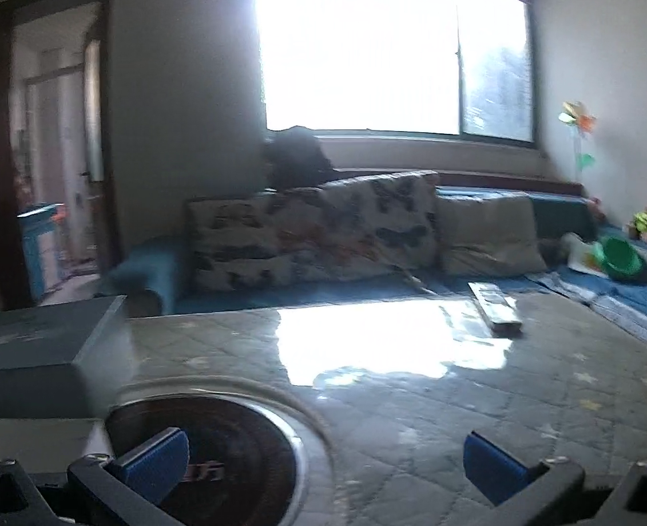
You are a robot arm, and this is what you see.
Q: Is the round dark cooktop near [222, 477] nearer the camera than pixel [606, 127] is? Answer yes or no.
A: Yes
Q: Find the distance between the remote control near [494, 305] and the camera.
A: 0.57 m
Q: What is the direct line distance between the remote control near [494, 305] and the round dark cooktop near [222, 477]?
A: 0.44 m
